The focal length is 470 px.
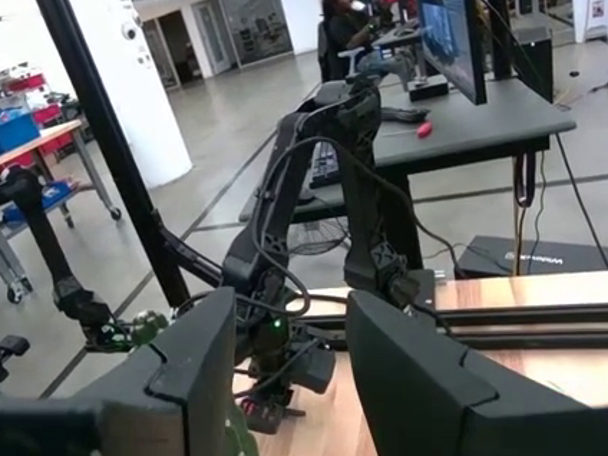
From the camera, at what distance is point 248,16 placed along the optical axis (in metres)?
5.829

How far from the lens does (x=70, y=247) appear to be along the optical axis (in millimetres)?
3823

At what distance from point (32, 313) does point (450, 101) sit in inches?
113.02

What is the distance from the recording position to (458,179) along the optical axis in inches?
128.16

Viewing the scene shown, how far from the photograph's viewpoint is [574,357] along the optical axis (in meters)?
0.676

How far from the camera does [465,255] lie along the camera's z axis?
208.5 centimetres

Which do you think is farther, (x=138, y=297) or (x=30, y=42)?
(x=30, y=42)

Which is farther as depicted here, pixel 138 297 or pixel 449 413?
pixel 138 297

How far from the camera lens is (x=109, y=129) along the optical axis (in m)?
0.675

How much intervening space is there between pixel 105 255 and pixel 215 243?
0.980 metres

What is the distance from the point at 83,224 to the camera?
14.054 ft

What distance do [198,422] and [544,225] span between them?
2771 millimetres

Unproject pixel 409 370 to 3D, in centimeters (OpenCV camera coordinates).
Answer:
(1.6, 2.2, 7.5)

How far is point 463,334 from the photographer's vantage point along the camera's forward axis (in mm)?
741

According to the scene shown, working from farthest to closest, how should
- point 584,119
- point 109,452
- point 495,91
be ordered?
point 584,119
point 495,91
point 109,452

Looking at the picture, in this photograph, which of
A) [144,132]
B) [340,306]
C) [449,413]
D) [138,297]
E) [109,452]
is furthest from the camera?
[144,132]

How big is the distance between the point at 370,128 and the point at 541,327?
397 millimetres

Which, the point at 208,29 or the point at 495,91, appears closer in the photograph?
the point at 495,91

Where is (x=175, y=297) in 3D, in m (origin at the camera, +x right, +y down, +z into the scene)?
(-0.231, 0.125, 0.813)

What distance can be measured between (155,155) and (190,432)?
15.933ft

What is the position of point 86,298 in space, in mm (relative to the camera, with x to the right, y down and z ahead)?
(-442, 145, 900)

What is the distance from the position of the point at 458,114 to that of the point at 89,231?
11.983 ft

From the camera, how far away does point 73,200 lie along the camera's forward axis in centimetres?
502.7
